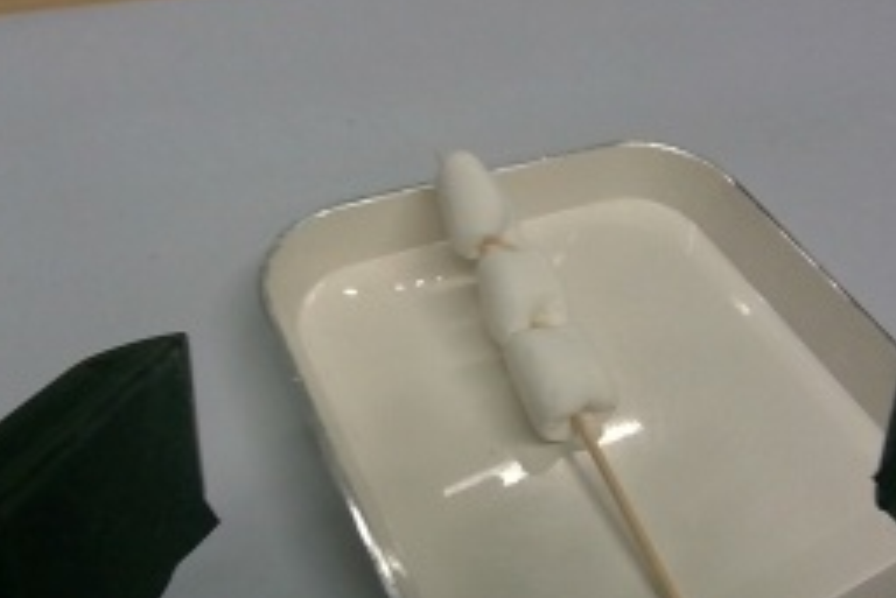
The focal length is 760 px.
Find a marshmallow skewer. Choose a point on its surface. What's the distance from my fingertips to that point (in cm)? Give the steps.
Where the fingertips would meet: at (534, 393), depth ≈ 11.4 cm
Marshmallow skewer: at (558, 379), depth ≈ 18.9 cm
Ahead = object depth - fingertip depth = 18.9 - 11.4 = 7.5 cm
Right of the fingertips ≈ 1.2 cm
Down from the fingertips ≈ 0.1 cm
Distance = √(ahead² + right² + down²) = √(7.5² + 1.2² + 0.1²) = 7.6 cm
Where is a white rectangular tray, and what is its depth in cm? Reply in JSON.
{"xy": [750, 358], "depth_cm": 21.7}
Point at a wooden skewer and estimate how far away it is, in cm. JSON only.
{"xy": [656, 568], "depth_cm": 17.2}
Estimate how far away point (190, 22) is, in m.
0.286
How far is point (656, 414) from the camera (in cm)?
20.0
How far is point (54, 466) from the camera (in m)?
0.068
